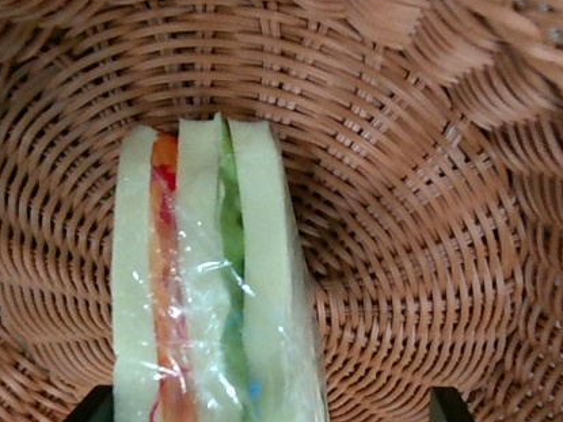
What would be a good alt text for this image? A plastic-wrapped sandwich with red and green fillings in a wicker basket.
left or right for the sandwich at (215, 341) Left.
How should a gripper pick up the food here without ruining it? Gently, with a light squeeze
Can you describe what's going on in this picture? A layered sandwich in clear plastic wrap sits in a woven brown wicker basket, seen from above. Its pale bread has an orange-red filling on one side and a green filling on the other. Two dark gripper tips show at the bottom edge of the view.
